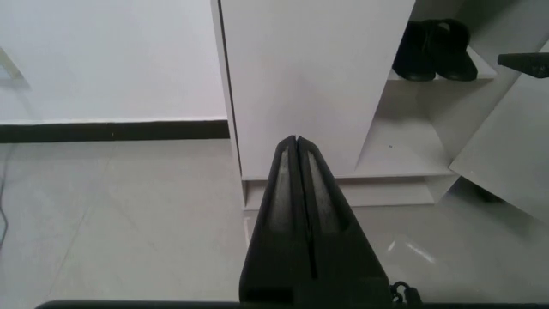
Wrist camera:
closest between pixel (x=530, y=234) and pixel (x=344, y=113): Pixel (x=344, y=113)
camera-to-pixel (x=39, y=38) distance: 539 millimetres
est. distance pixel (x=48, y=196) to pixel (x=479, y=241): 953 millimetres
